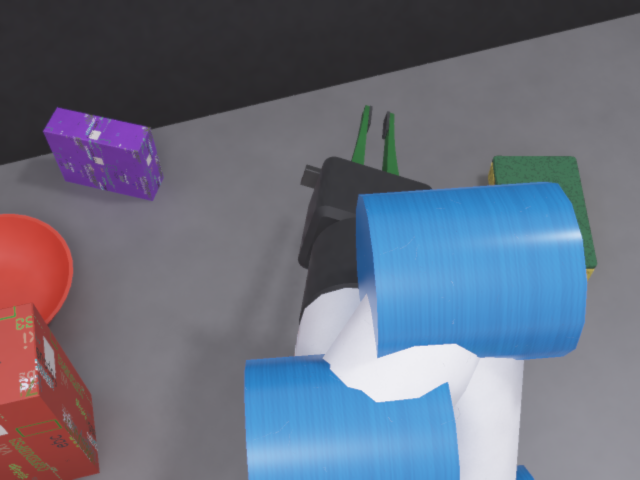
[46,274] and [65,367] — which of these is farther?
[46,274]

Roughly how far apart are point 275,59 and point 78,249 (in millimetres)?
375

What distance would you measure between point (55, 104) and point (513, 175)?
1.697ft

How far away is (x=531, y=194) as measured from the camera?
0.341 m

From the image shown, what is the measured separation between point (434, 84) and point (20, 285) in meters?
0.430

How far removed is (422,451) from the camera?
32.5 cm

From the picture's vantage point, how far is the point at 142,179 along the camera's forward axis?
702mm

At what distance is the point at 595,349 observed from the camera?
2.138 feet

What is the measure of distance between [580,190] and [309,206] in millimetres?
302

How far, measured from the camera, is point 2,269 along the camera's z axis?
2.252 ft

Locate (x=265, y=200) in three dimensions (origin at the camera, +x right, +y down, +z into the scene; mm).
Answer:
(-49, -35, 730)

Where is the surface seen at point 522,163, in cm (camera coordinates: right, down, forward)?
(17.8, -6.7, 71.5)

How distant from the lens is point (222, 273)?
68.9 cm

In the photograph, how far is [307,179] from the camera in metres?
0.511

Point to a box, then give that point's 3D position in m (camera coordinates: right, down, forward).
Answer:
(105,153), at (-0.180, -0.073, 0.684)

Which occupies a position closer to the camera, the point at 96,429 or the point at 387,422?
the point at 387,422

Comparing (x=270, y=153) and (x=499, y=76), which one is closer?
(x=270, y=153)

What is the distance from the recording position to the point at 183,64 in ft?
3.027
